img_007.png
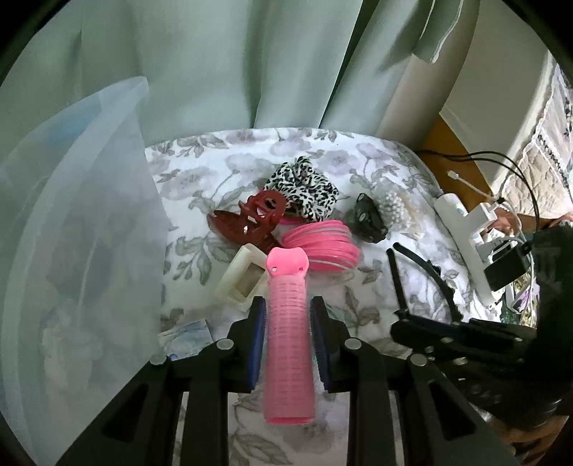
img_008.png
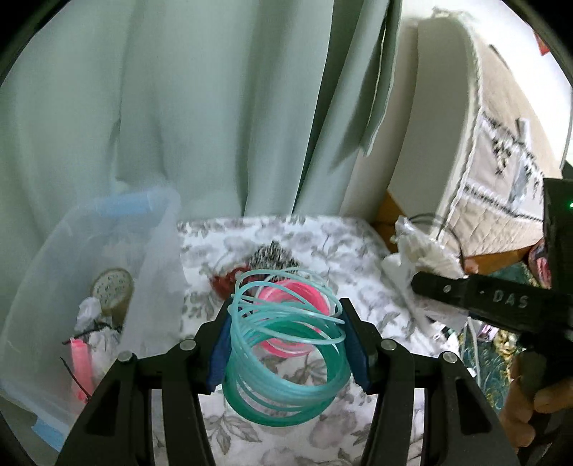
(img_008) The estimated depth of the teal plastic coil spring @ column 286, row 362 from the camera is 10.7 in.
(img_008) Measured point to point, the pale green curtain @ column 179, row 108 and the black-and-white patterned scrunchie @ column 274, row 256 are 11.9 in apart.
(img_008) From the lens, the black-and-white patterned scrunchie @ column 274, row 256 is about 15.1 in away.
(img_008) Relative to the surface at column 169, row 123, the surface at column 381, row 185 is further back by 7.6 in.
